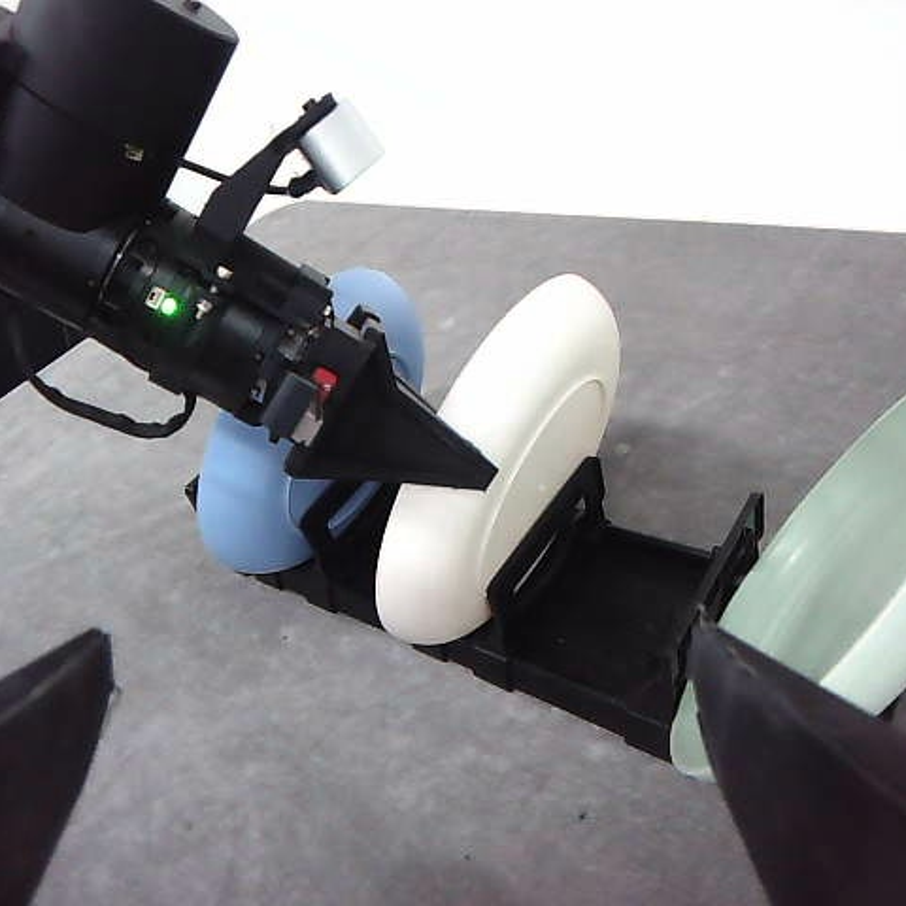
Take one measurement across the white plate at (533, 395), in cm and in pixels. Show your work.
True span ~ 18.2 cm
Edges: (388, 628), (601, 299)
Apparent span = sqrt((601 - 388)**2 + (628 - 299)**2) = 392 px
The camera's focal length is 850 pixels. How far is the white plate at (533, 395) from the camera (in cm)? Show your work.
Distance = focal length * true span / apparent span = 850 * 18.2 / 392 = 39.5 cm
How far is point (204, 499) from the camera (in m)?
0.442
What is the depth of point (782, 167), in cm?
69.4
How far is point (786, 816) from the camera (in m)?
0.097
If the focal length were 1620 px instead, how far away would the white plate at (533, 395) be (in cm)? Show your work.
Distance = focal length * true span / apparent span = 1620 * 18.2 / 392 = 75.2 cm
